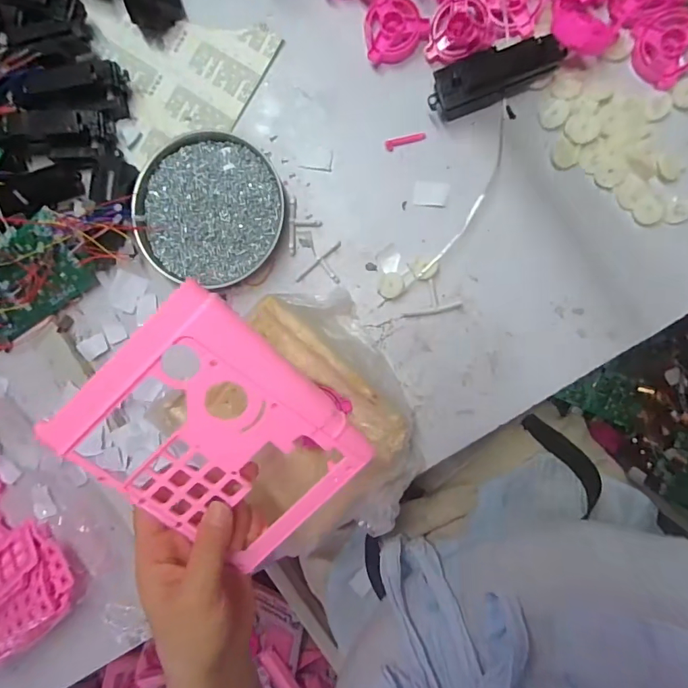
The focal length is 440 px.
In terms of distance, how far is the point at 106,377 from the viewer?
0.240 meters

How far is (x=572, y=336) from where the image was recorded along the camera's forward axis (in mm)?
383

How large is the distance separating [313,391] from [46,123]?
0.380 meters

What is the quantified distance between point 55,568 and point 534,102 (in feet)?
1.955

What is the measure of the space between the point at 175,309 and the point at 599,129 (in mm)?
363

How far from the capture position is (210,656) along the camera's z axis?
25.9 centimetres

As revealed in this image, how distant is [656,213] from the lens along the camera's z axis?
37.4 cm

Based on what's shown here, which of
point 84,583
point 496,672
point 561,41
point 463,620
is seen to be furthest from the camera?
point 84,583

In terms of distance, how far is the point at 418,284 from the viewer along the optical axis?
397 mm

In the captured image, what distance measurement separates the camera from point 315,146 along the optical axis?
41.2 cm

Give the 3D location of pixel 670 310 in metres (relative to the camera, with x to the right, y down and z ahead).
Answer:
(0.270, -0.027, 0.374)

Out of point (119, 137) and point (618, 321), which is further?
point (119, 137)

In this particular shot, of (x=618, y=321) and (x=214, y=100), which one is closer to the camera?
(x=618, y=321)

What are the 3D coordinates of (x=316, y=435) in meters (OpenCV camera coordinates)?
(-0.017, 0.058, 0.279)

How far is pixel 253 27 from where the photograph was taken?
413mm

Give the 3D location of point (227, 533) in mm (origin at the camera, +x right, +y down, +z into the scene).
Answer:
(-74, 120, 274)

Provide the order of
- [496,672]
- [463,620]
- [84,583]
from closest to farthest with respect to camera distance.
1. [496,672]
2. [463,620]
3. [84,583]

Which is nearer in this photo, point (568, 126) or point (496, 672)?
point (496, 672)

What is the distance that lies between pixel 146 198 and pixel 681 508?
30.13 inches

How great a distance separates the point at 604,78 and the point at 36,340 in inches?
22.19

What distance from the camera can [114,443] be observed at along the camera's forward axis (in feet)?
1.372

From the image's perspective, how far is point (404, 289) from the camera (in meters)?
0.399

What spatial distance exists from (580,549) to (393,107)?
0.380 metres
